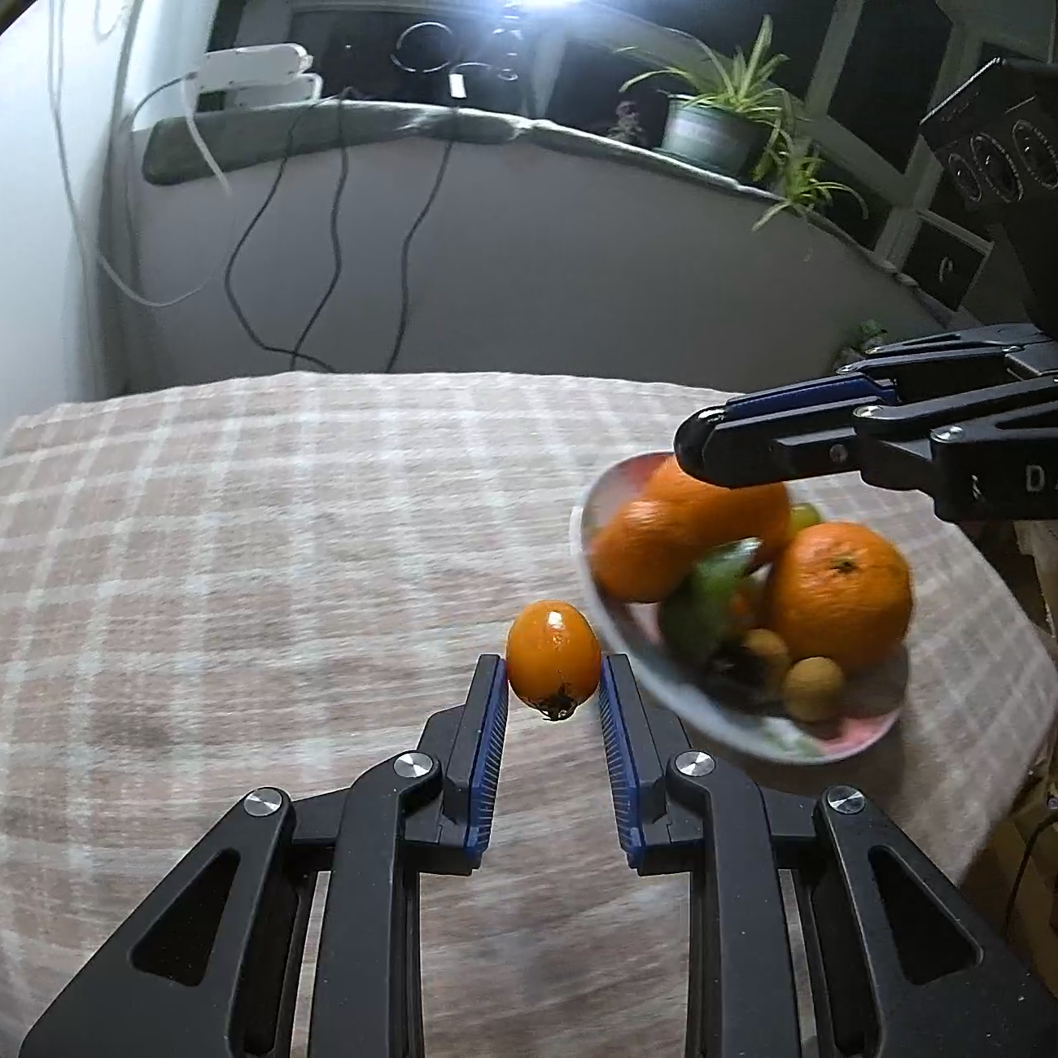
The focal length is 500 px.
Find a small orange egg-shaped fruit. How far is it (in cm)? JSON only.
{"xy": [552, 652], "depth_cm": 11.4}
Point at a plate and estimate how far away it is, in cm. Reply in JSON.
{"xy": [872, 699], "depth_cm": 17.8}
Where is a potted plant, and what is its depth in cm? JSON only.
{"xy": [727, 126], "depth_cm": 49.2}
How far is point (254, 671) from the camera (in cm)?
15.8
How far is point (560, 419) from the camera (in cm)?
32.1
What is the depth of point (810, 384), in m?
0.138
